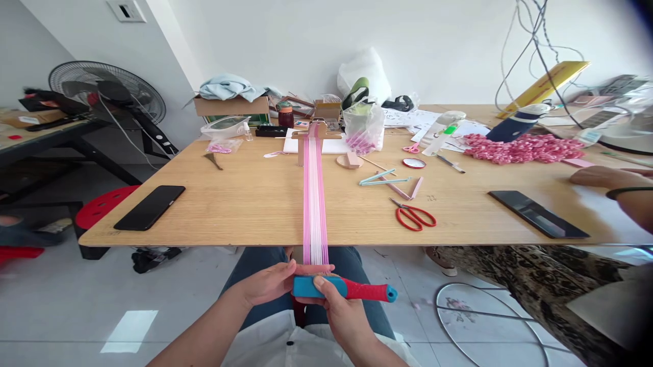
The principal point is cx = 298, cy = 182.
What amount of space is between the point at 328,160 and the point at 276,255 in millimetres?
473

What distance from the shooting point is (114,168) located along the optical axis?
109.0 centimetres

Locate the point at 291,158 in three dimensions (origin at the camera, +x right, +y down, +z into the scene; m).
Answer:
(-0.026, -0.122, 0.604)

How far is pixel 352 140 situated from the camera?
60.9 centimetres

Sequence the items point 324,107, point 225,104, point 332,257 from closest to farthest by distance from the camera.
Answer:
point 332,257
point 225,104
point 324,107

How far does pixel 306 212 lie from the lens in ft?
1.152

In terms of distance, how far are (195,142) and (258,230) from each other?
0.633 m

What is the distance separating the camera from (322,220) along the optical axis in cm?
33.9

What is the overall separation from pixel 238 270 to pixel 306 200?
0.365m

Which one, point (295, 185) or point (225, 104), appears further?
point (225, 104)

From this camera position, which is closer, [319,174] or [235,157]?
[319,174]

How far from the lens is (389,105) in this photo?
38.45 inches

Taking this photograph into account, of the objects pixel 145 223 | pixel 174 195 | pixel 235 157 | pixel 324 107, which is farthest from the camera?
pixel 324 107

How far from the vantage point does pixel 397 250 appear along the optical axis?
976 millimetres

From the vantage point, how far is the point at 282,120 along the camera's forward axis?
0.782 meters

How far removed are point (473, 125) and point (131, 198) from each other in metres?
1.473

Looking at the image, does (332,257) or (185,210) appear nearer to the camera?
(185,210)

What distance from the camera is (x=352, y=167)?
20.73 inches

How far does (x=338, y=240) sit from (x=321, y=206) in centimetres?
9.8

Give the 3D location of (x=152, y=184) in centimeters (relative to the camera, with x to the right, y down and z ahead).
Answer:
(-44.4, 0.8, 48.6)

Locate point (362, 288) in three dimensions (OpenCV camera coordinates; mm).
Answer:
(99, 215, 245)

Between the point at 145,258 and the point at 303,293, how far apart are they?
126.4 cm

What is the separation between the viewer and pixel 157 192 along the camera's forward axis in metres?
0.451
